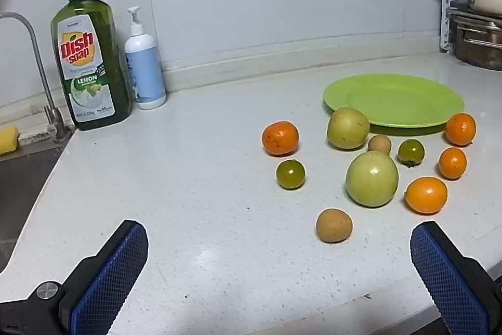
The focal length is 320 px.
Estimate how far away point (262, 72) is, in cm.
66.8
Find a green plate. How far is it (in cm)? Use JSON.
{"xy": [399, 101], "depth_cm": 48.2}
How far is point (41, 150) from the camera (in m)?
0.468
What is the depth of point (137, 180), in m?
0.346
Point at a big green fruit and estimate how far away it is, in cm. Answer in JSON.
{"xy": [373, 172], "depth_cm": 26.5}
